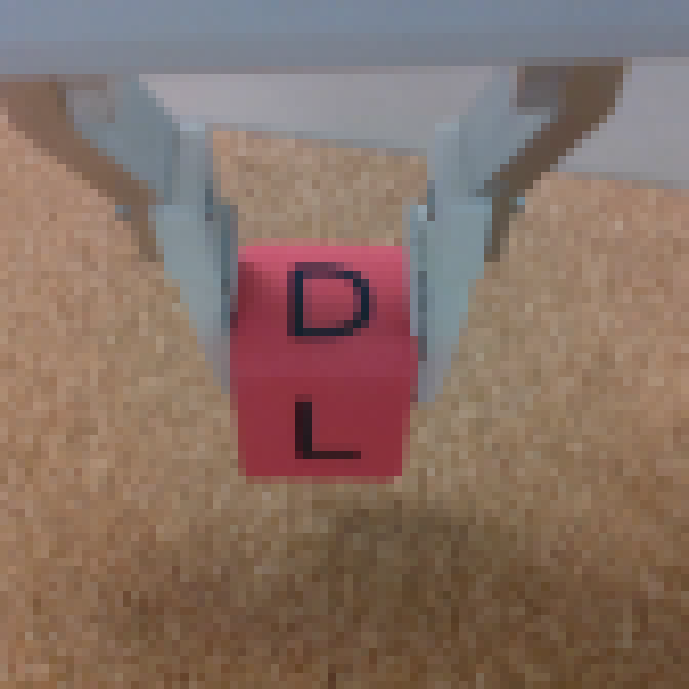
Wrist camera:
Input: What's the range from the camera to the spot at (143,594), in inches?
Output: Its depth is about 8.5 inches.
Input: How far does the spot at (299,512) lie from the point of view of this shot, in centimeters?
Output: Depth: 23.6 centimeters.
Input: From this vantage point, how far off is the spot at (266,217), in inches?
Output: The spot at (266,217) sits about 12.9 inches away.
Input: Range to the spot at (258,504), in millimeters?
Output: Looks like 237 millimeters.
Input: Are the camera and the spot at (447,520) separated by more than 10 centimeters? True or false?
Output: True
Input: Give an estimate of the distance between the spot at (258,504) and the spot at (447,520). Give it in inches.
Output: Just about 2.0 inches.
